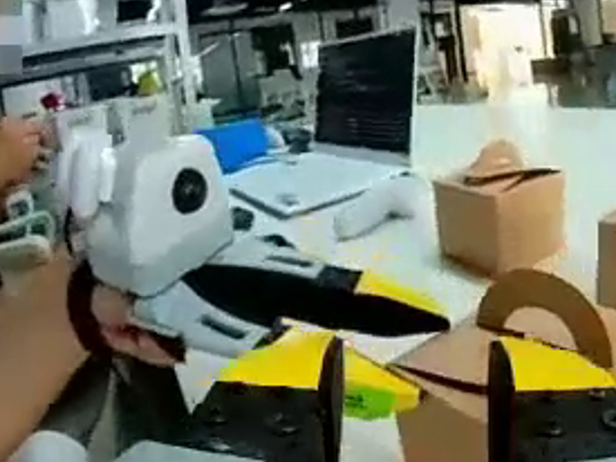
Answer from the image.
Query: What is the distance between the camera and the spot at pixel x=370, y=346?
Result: The spot at pixel x=370, y=346 sits about 0.36 m away.
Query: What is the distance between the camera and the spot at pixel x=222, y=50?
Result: The spot at pixel x=222, y=50 sits about 5.76 m away.
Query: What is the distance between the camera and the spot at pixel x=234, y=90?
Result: The spot at pixel x=234, y=90 sits about 5.90 m away.
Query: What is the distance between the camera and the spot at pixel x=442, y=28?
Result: The spot at pixel x=442, y=28 sits about 4.75 m away.
